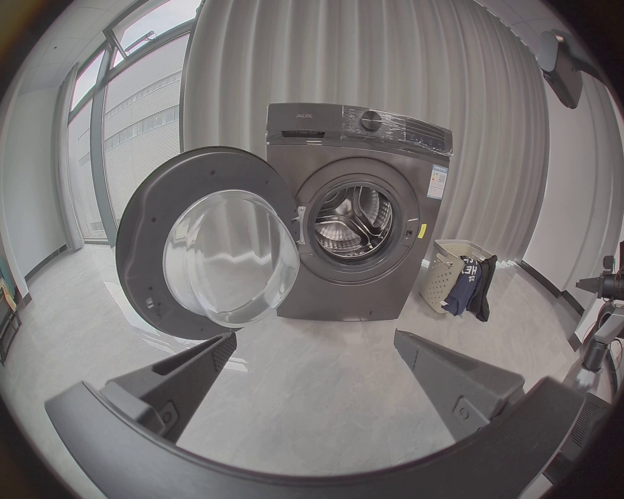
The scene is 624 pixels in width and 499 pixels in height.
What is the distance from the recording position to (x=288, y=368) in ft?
1.810

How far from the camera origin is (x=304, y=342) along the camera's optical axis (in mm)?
661

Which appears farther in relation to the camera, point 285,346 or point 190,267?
point 285,346

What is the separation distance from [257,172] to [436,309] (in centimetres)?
105.5

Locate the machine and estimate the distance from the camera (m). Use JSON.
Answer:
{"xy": [360, 214], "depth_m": 0.800}

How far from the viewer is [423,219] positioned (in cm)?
51.7

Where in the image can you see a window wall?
(129, 129)

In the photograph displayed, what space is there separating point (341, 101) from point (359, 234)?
30.86 inches

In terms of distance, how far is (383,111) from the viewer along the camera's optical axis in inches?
14.80

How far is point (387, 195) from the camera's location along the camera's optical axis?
49.1 cm

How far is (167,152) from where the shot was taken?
94.5cm

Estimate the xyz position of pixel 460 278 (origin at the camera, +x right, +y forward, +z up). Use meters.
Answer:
(0.677, 0.611, -0.134)

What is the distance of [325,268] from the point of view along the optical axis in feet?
2.041

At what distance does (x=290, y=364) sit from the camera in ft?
1.870

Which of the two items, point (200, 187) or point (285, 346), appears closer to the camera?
point (200, 187)

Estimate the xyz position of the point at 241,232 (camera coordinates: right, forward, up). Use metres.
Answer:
(-0.153, 0.354, 0.038)

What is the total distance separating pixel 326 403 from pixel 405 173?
78.3 cm

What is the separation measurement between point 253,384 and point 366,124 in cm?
90.2

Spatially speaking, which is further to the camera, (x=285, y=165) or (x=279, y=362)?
(x=279, y=362)
